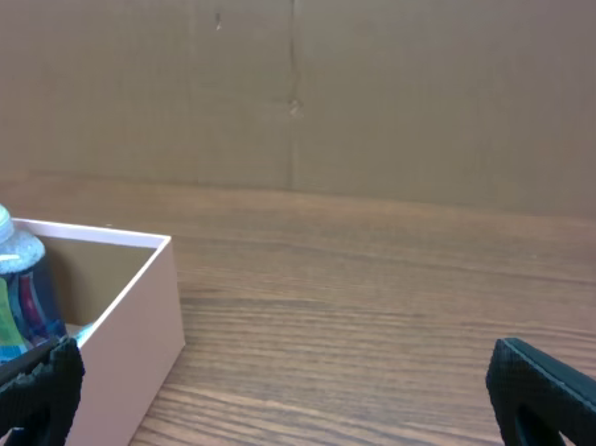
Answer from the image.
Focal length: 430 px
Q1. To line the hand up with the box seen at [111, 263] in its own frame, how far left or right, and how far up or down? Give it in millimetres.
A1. left 132 millimetres and down 108 millimetres

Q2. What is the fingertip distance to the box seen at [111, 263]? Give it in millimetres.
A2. 273 millimetres

